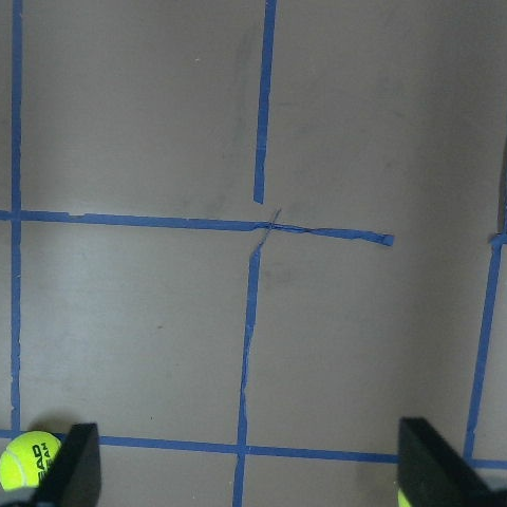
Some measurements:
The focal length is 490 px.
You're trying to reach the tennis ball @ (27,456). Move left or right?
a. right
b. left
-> b
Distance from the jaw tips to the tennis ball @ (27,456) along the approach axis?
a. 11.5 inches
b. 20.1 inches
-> a
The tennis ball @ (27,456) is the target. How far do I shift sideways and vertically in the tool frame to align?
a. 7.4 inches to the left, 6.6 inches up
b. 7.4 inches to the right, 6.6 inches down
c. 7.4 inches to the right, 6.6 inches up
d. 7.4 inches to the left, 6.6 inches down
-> d
